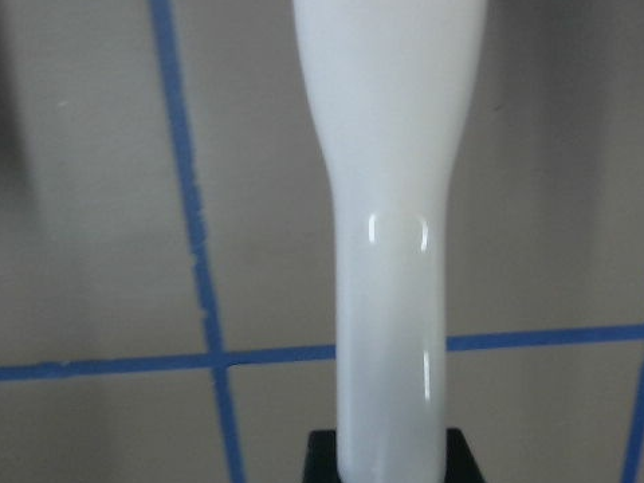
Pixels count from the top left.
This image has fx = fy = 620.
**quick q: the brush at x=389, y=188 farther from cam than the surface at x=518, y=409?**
nope

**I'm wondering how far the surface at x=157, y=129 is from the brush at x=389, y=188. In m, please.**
Looks like 0.210 meters.

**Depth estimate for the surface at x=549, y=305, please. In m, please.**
About 0.335 meters.

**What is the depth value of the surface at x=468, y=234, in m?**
Estimated at 0.320 meters.

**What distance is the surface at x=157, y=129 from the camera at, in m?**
That's 0.303 meters.

